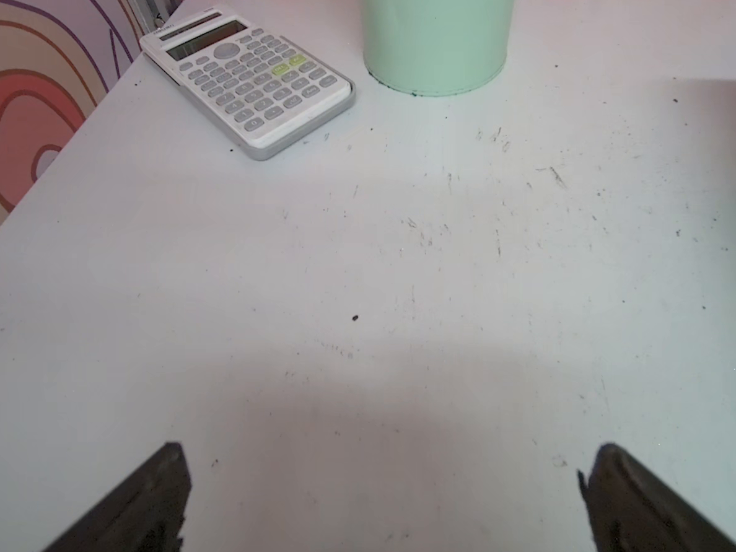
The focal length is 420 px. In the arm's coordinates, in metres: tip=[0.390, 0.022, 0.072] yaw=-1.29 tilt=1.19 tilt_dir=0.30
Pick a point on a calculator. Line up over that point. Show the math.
Calculator: pixel (249, 82)
Spot straight below the gripper: (395, 517)
Offset right in the image ≈ -0.092 m
Offset up in the image ≈ 0.226 m
Image right, in the arm's axes = (cos(yaw), sin(yaw)) = (cos(-1.29), sin(-1.29)) = (0.277, -0.961)
Image up, in the arm's axes = (-sin(yaw), cos(yaw)) = (0.961, 0.277)
Move = offset right × image right + offset up × image up = -0.092 × (0.277, -0.961) + 0.226 × (0.961, 0.277) = (0.192, 0.151) m
Goal = tip + move = (0.390, 0.022) + (0.192, 0.151) = (0.582, 0.173) m
Distance to move = √(0.192² + 0.151²) = 0.244 m
Lined up before moving (within 0.02 m)? 0.244 ≥ 0.02, so no
